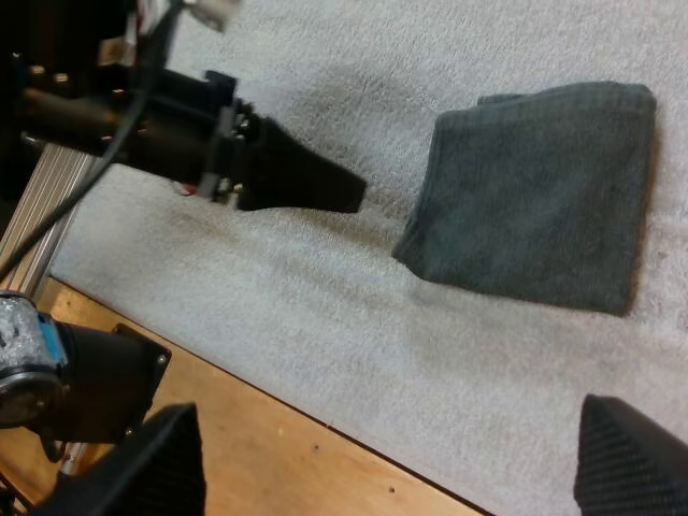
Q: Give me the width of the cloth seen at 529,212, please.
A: roughly 15.6 cm
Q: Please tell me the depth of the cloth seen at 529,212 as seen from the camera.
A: roughly 45.5 cm
